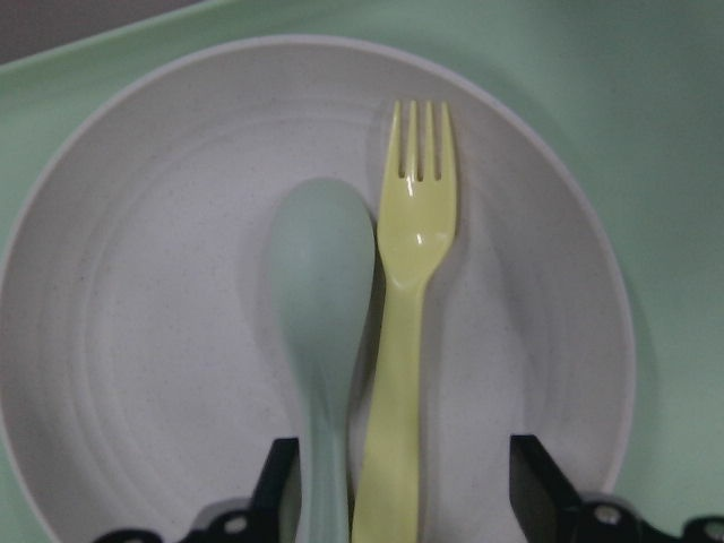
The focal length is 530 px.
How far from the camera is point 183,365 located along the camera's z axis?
0.617 feet

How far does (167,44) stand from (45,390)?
12.7 centimetres

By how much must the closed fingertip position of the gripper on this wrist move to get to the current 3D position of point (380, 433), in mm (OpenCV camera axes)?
(-7, -5, 13)

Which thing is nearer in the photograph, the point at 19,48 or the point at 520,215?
the point at 520,215

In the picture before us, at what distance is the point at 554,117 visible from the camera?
0.175 meters

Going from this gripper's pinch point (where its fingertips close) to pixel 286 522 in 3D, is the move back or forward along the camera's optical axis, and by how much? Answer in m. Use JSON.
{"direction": "back", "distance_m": 0.021}

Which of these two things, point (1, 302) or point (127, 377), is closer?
point (1, 302)

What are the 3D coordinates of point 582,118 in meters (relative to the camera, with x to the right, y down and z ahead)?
(0.072, -0.051, 0.174)

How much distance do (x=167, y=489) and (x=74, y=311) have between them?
0.233ft

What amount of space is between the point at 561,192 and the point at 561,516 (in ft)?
0.275

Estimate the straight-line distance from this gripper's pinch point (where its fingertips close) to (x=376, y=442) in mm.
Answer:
15

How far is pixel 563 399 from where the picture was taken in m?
0.166

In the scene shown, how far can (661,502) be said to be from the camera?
0.573 ft

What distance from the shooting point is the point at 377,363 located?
17.6 cm

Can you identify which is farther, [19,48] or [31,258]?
[19,48]

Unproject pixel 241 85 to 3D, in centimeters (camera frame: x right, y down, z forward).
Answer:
(-3.8, -5.9, 16.4)

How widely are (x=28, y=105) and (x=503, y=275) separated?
181 mm

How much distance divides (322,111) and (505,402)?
11.4 cm

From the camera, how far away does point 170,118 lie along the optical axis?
16.6 cm

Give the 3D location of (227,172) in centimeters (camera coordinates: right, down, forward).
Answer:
(-4.6, -3.4, 17.9)

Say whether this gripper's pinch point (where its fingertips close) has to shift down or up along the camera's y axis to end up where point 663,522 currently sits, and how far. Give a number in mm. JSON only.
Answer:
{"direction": "down", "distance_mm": 26}

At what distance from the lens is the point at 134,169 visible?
172 mm

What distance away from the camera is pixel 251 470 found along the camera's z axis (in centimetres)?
18.8

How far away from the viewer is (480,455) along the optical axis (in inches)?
7.03

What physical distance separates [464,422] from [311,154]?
0.105 metres
